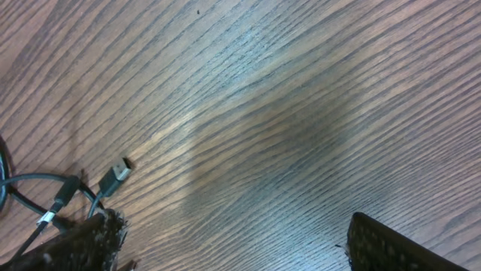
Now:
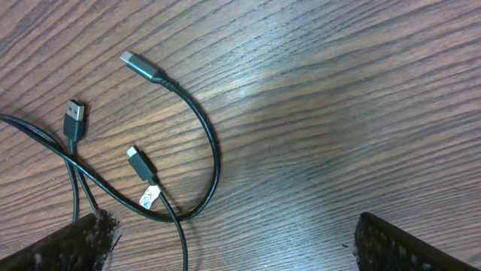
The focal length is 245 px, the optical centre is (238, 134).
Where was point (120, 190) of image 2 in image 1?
hidden
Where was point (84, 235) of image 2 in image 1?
on the gripper
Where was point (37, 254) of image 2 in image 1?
on the gripper
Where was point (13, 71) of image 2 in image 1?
out of view
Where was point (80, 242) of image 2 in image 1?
on the gripper
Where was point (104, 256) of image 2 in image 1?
on the gripper
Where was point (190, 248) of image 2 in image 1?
out of view
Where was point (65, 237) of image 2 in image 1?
on the gripper
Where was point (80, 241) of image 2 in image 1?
on the gripper
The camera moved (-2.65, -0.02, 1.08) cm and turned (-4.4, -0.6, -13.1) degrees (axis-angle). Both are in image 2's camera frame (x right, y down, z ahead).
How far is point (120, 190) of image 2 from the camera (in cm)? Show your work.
Match in image 1: hidden, so can't triangulate
Depth by eye ≈ 19.8 cm
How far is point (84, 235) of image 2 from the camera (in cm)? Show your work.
Match in image 1: it moves with the camera, so can't triangulate
Depth by eye ≈ 7.4 cm
